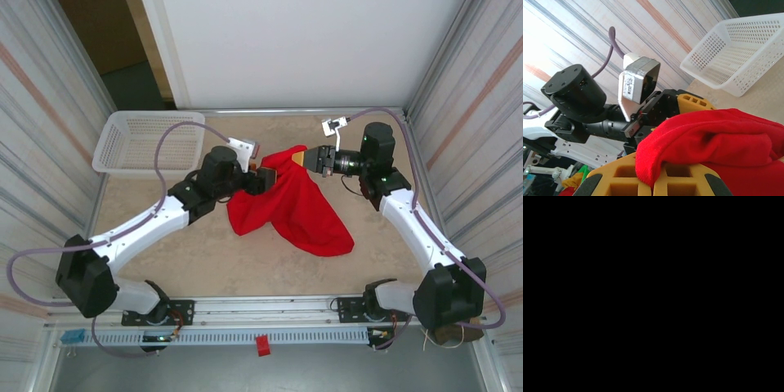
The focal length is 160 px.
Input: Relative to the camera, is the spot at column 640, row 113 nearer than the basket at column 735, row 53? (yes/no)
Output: yes
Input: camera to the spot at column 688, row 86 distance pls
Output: 30.6 inches
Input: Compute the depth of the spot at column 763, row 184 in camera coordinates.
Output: 3.4 inches
